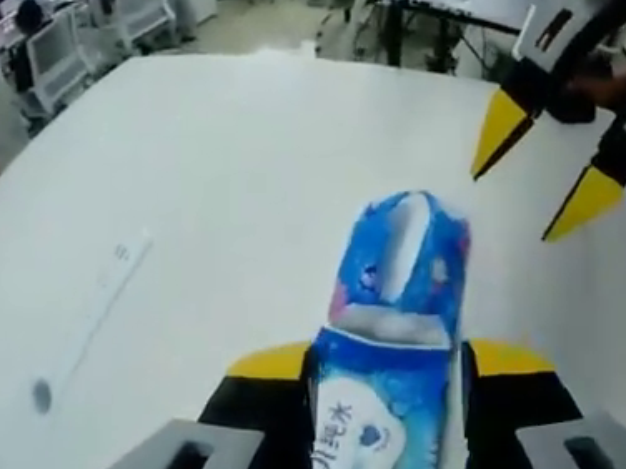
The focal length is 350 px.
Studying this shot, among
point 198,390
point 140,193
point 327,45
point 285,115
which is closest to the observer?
point 198,390

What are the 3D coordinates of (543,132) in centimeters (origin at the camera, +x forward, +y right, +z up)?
(40.1, 32.1, 14.0)

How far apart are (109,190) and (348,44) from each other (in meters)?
2.247

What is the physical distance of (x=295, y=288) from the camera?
325mm

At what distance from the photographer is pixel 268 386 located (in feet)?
0.284

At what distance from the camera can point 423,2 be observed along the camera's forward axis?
0.496 m

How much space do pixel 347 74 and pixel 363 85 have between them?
5.4 centimetres

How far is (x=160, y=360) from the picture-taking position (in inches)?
11.69

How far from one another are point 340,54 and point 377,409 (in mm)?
2479

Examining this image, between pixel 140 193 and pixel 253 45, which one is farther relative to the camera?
pixel 253 45

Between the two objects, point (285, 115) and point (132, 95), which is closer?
point (285, 115)

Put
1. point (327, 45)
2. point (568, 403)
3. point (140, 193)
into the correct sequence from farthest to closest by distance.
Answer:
point (327, 45), point (140, 193), point (568, 403)

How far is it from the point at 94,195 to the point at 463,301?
0.511 meters

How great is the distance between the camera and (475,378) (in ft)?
0.274

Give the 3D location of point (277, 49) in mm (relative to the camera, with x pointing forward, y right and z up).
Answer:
(2478, -338, 1421)

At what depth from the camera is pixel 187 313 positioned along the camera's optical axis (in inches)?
12.76

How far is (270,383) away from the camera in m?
0.088

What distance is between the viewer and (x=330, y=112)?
49.0 cm

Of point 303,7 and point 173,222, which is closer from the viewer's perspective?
point 173,222

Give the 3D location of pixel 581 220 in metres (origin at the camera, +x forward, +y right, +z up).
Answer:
(0.129, 0.124, 0.003)

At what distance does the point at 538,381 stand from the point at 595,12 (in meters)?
0.159

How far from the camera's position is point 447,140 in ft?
1.368
